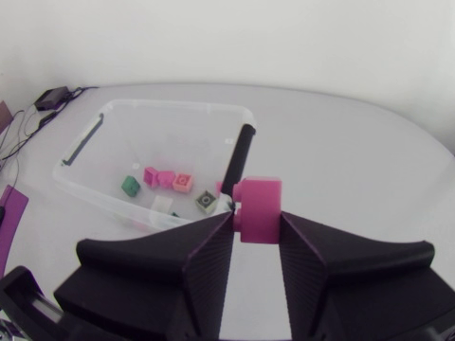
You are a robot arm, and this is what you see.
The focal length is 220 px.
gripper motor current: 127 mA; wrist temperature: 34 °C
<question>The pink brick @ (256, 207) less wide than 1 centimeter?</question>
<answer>No.</answer>
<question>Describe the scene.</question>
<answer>A dark two-fingered gripper holds a small block above a pale table with a curved edge. Behind it is a translucent plastic bin with a few small coloured blocks inside. Some thin cables and a small dark device lie at the left, and the wall behind is plain white.</answer>
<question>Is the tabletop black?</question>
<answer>No, it's a pale whitish grey.</answer>
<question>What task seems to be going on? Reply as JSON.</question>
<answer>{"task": "moving small blocks into or out of a clear plastic bin"}</answer>
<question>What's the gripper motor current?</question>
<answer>127 mA</answer>
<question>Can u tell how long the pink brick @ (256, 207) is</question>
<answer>3.3 centimeters.</answer>
